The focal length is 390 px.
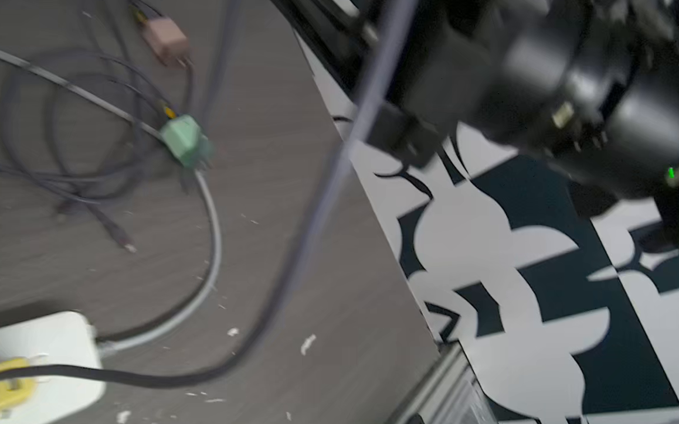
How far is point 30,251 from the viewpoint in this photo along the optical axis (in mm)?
316

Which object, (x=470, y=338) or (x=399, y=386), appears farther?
(x=470, y=338)

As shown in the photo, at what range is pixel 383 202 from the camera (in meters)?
0.790

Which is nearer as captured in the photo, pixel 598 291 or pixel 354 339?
pixel 354 339

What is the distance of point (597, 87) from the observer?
154 mm

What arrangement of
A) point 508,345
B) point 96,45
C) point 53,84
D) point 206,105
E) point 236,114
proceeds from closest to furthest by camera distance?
point 53,84 < point 96,45 < point 206,105 < point 236,114 < point 508,345

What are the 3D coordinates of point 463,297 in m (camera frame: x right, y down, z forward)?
(0.236, 0.158, 0.763)

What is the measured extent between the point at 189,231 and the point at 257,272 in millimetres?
97

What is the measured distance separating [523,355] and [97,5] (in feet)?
2.682

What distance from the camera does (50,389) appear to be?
26.4 cm

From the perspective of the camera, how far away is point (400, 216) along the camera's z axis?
80.5 centimetres

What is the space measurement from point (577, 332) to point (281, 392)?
0.511 m

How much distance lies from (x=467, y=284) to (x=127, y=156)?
1.996 feet

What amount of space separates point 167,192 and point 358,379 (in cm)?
34.2

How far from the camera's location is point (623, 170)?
0.170m

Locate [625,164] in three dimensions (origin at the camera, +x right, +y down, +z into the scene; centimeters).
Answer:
(11.3, -1.6, 16.7)

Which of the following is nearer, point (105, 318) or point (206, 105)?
point (105, 318)

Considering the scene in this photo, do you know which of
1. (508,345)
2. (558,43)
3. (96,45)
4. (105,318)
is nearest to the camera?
(558,43)

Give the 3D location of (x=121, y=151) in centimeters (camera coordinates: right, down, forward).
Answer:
(-23.5, -5.9, 41.4)

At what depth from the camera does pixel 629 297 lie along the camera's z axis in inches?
24.28

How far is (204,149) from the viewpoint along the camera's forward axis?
0.480 m

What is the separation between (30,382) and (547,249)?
2.292ft

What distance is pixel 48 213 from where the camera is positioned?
33.8 centimetres
